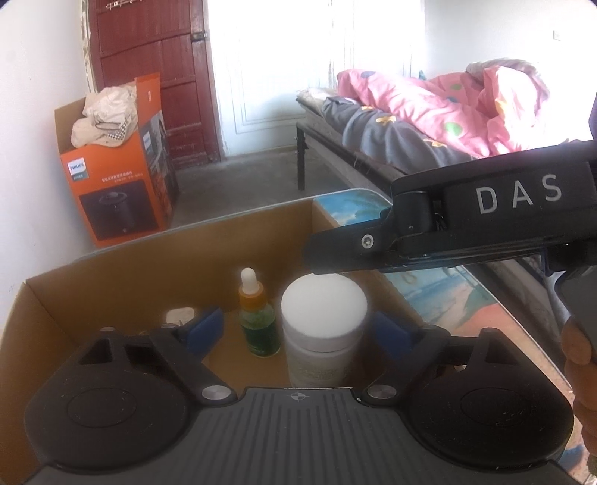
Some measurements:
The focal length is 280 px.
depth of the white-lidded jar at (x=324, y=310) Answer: The camera is 156 millimetres from the white-lidded jar at (x=324, y=310).
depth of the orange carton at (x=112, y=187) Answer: The camera is 975 millimetres from the orange carton at (x=112, y=187).
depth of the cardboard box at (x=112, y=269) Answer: The camera is 202 millimetres from the cardboard box at (x=112, y=269).
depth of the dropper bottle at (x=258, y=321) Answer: The camera is 211 millimetres from the dropper bottle at (x=258, y=321).
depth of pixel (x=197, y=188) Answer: The camera is 1529 millimetres from pixel (x=197, y=188).
